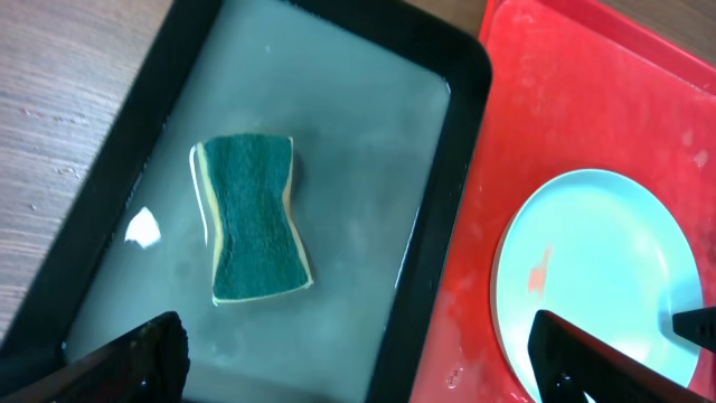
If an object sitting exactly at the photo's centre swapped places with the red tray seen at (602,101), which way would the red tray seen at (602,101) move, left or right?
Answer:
left
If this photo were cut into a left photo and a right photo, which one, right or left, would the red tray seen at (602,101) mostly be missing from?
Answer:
left
